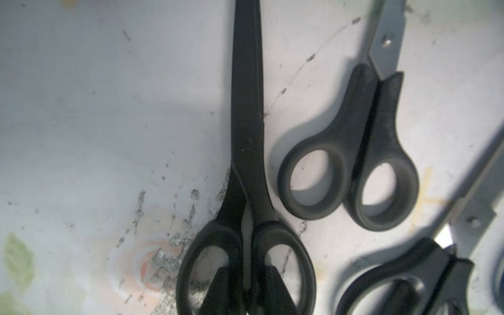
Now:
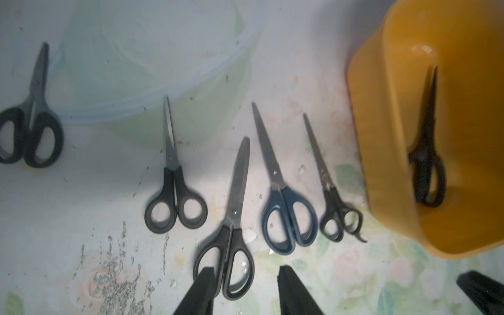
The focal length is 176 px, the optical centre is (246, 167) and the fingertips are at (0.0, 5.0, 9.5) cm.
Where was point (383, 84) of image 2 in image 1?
out of view
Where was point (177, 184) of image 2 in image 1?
[383, 119]
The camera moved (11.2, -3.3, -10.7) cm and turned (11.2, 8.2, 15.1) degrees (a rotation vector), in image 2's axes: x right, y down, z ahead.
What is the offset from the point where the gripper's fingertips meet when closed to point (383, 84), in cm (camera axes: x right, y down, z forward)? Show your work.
Same point in image 1: out of view, so can't triangulate
Depth ≈ 16.5 cm
Right of the camera ≈ 12.8 cm
Down from the camera ≈ -7.3 cm
From the fingertips = (right, down, depth) - fingertips = (12.8, -7.3, 16.5) - (0.0, 5.0, 9.5) = (12.8, -12.3, 7.0) cm
Is that point where the fingertips would close? no
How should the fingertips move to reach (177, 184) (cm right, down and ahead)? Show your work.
Same point in image 1: (383, 119)
Lens distortion: small
Without the rotation = (383, 119) rotated by (-11.2, -8.2, -15.1) degrees = (331, 130)
Shift in x = 331 - 177 = 154 px
Pixels from centre = 331 - 246 = 85 px
Depth = (focal length · move right - pixels from centre · move ahead) / shift = (176 · 11.2 - 85 · (-10.7)) / 154 = (1971.2 - (-909.5)) / 154 = 2880.7 / 154 = 18.7 cm
Right of the camera = (x - centre x) · depth / focal length = (177 - 246) · 18.7 / 176 = -7.3 cm
Down from the camera = (y - centre y) · depth / focal length = (184 - 167) · 18.7 / 176 = 1.8 cm
From the fingertips = (right, down, depth) - fingertips = (-7.3, 1.8, 18.7) - (0.0, 5.0, 9.5) = (-7.3, -3.2, 9.2) cm
Is that point where the fingertips would close? no
